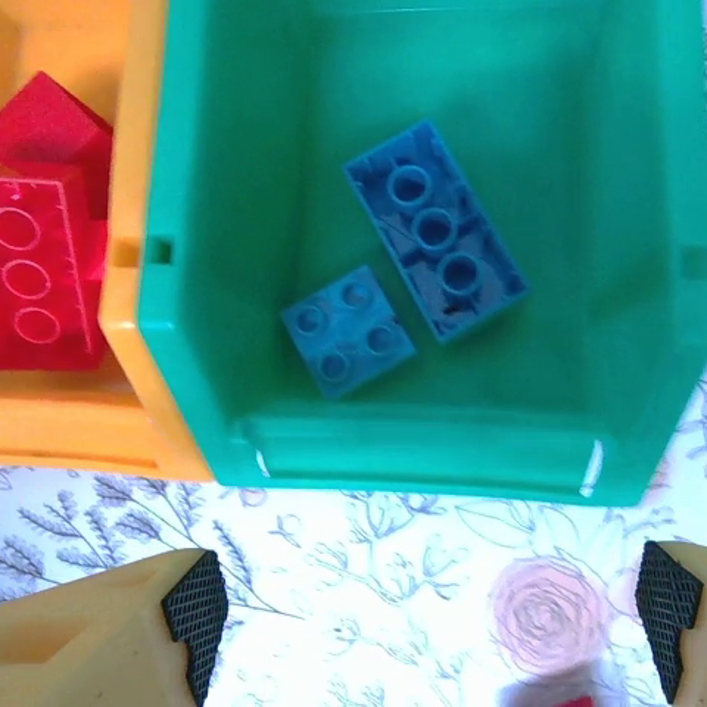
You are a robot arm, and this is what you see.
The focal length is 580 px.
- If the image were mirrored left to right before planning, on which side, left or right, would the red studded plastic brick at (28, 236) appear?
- right
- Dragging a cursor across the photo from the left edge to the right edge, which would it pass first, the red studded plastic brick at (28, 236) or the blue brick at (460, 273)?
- the red studded plastic brick
